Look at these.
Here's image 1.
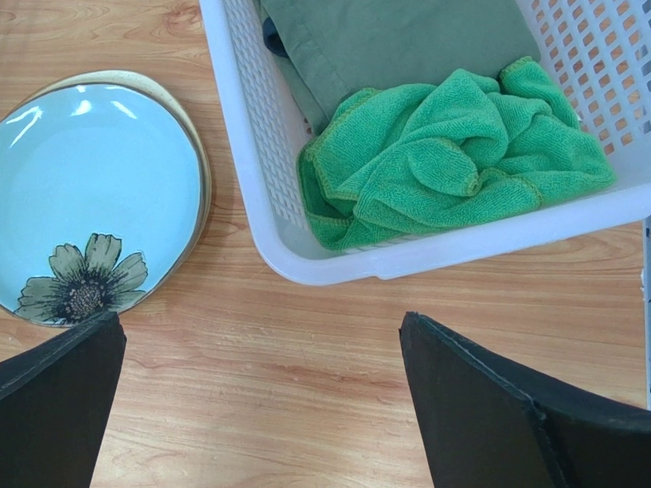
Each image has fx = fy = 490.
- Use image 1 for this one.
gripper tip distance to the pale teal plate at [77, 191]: 296 millimetres.
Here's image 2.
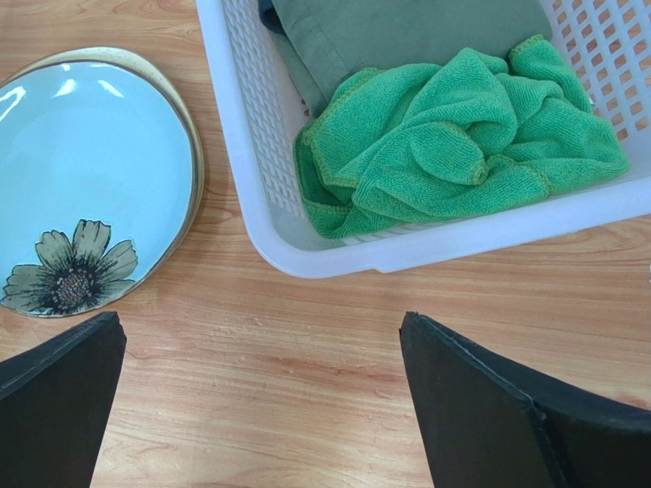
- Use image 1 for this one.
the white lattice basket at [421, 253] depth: 255 millimetres.
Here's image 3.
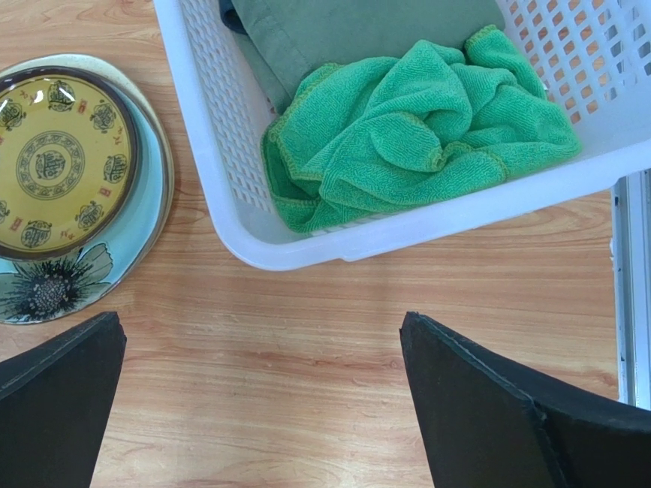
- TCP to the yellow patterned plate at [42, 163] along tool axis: 213 millimetres.
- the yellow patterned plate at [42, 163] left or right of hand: Left.
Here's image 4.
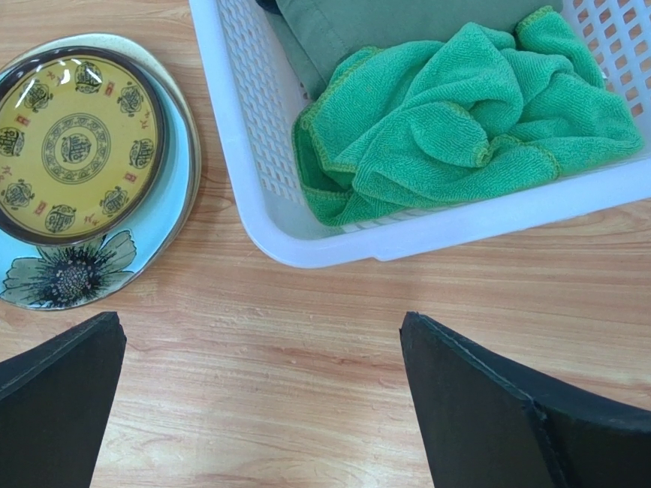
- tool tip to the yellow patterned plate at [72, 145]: 277 millimetres.
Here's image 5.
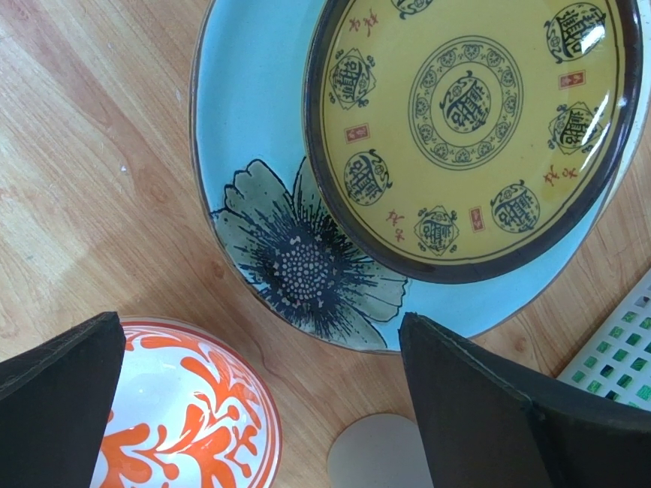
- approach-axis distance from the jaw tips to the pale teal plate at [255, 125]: 82 millimetres.
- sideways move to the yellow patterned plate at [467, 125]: Right: 89 millimetres.
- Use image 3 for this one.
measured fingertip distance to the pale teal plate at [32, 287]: 264 millimetres.
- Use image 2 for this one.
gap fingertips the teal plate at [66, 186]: 284 millimetres.
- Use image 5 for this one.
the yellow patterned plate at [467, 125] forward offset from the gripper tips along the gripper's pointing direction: 100 millimetres.
